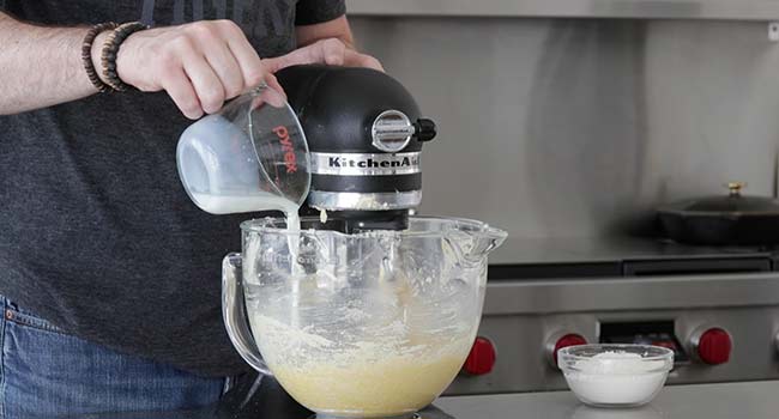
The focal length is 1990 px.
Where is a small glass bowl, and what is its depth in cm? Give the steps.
Position in the image: (615, 372)
Opposite edges: (562, 371), (668, 372)
Size in the image = sqrt((668 - 562)^2 + (372 - 371)^2) = 106 px
Physical size ≈ 10.5 cm
Distance = focal length * physical size / size in the image = 1990 * 10.5 / 106 = 197.1 cm
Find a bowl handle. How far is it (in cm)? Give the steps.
Position in the image: (239, 313)
Opposite edges: (224, 256), (255, 369)
Size in the image = sqrt((255 - 224)^2 + (369 - 256)^2) = 117 px
Physical size ≈ 11.1 cm
Distance = focal length * physical size / size in the image = 1990 * 11.1 / 117 = 188.8 cm
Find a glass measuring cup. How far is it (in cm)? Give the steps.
Position in the image: (246, 156)
Opposite edges: (181, 178), (305, 135)
Size in the image = sqrt((305 - 181)^2 + (178 - 135)^2) = 131 px
Physical size ≈ 11.9 cm
Distance = focal length * physical size / size in the image = 1990 * 11.9 / 131 = 180.8 cm
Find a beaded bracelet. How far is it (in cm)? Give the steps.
Position in the image: (89, 55)
Opposite edges: (95, 25), (95, 87)
Size in the image = 87 - 25 = 62 px
Physical size ≈ 5.8 cm
Distance = focal length * physical size / size in the image = 1990 * 5.8 / 62 = 186.2 cm
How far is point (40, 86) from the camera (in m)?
1.919
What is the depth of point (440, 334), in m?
1.820
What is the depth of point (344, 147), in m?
1.812
